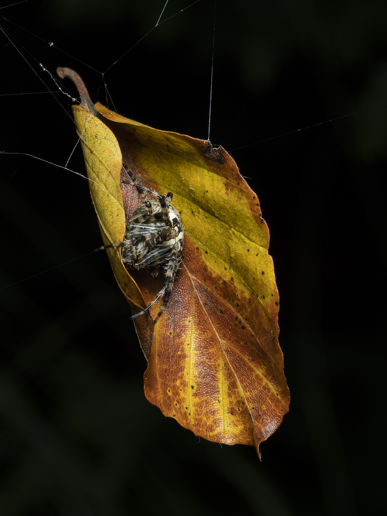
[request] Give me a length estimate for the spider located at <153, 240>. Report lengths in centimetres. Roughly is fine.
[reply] Approximately 2cm.
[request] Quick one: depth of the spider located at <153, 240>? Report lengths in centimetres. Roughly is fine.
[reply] I'd say 8cm.
